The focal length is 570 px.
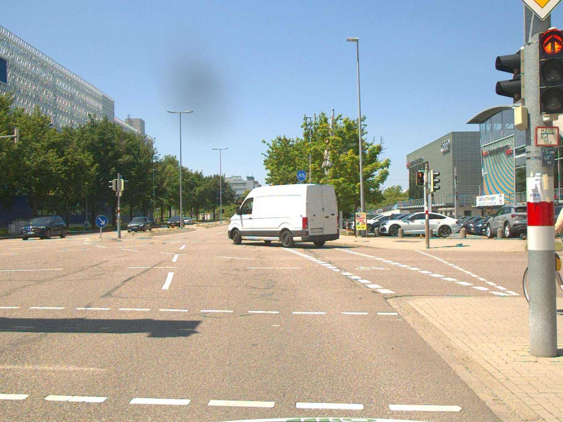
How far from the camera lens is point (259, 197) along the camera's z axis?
82.1 feet

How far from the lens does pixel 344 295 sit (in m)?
10.1

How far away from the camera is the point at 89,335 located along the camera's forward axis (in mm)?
6829

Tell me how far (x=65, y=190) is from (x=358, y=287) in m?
77.0

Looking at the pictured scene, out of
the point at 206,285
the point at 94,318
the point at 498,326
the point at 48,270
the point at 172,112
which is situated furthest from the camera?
the point at 172,112

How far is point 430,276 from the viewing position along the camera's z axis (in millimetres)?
12826

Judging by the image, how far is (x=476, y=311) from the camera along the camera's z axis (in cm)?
830

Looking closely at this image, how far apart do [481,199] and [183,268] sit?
169 feet

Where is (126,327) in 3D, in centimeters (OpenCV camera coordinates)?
(-196, 141, 729)

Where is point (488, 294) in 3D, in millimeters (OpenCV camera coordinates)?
(3739, 1439, 10144)

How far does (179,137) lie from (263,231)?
2876 centimetres

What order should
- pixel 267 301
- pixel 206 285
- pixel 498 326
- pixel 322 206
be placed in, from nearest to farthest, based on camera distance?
1. pixel 498 326
2. pixel 267 301
3. pixel 206 285
4. pixel 322 206

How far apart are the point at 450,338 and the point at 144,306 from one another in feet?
15.2

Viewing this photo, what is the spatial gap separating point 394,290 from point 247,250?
38.6ft

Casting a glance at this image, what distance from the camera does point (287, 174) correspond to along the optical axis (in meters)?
64.5

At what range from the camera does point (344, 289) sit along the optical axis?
35.3ft

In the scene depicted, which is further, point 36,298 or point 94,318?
point 36,298

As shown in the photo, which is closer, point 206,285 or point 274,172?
point 206,285

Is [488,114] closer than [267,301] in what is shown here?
No

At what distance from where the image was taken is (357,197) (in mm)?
32755

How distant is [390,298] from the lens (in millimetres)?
9729

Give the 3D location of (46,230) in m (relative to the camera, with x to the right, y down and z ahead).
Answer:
(-16.88, 1.37, 41.50)

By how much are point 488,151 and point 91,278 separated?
55201 millimetres
